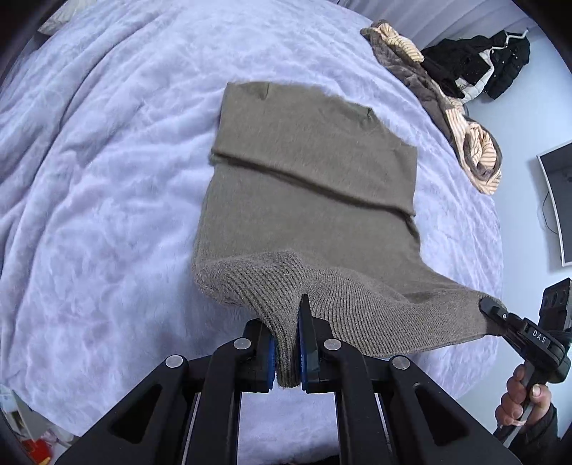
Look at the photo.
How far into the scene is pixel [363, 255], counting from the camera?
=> Roughly 360 millimetres.
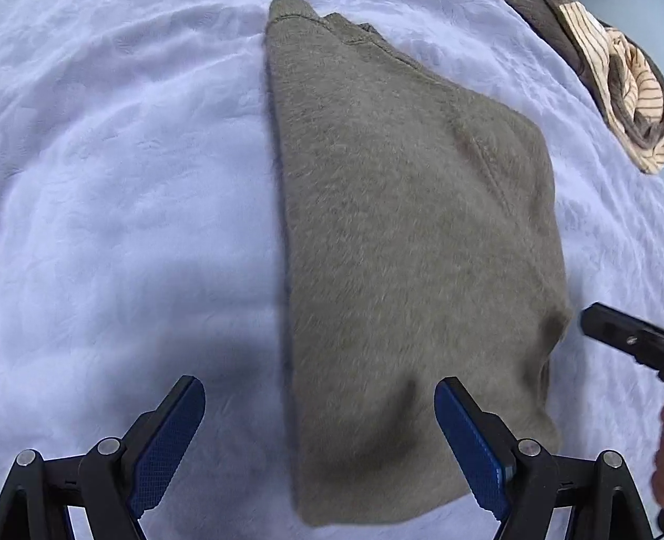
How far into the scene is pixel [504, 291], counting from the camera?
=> Roughly 183 millimetres.
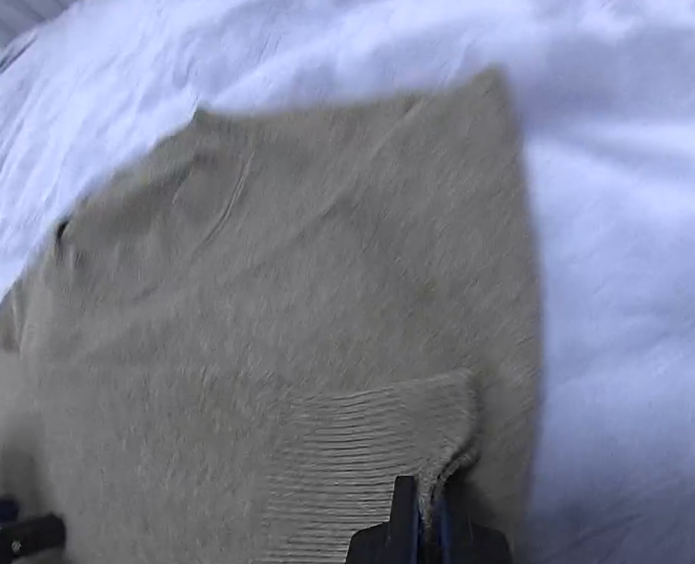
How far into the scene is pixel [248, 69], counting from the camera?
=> Roughly 290 millimetres.
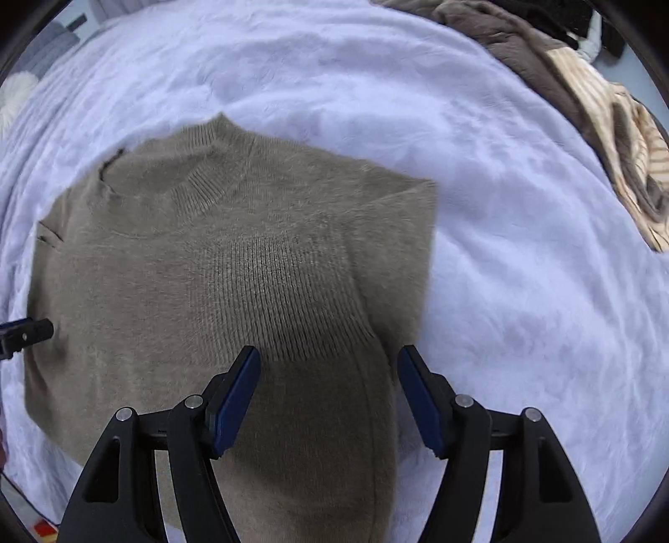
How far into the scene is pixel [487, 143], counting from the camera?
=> Roughly 145 millimetres.
